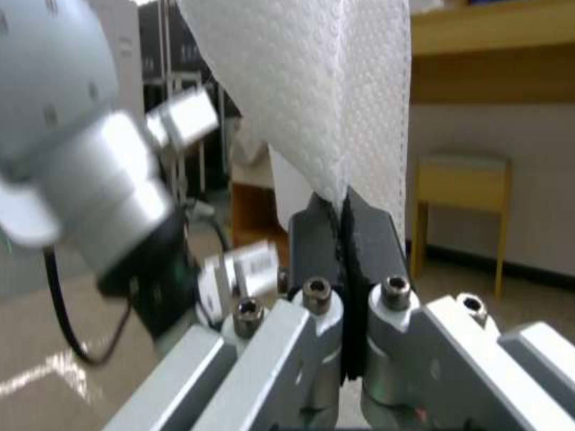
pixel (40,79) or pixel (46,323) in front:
Pixel (40,79)
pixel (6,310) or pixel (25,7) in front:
Pixel (25,7)
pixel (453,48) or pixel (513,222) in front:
Pixel (453,48)
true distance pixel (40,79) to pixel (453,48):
1.2 m
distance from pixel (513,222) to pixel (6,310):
2.1 m
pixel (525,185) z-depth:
1.4 m
